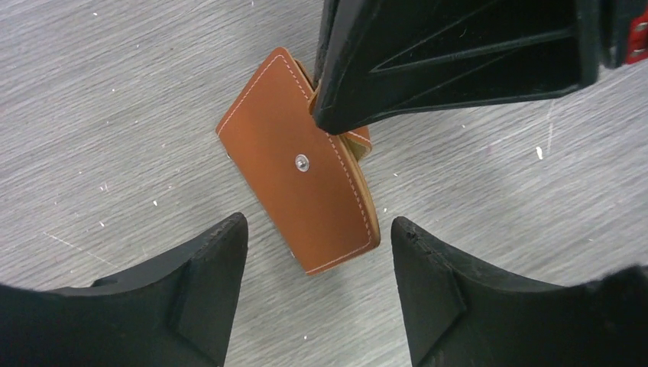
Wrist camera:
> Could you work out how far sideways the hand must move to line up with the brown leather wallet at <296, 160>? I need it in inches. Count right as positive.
-0.4
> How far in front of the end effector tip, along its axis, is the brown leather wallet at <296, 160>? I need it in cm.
3.0
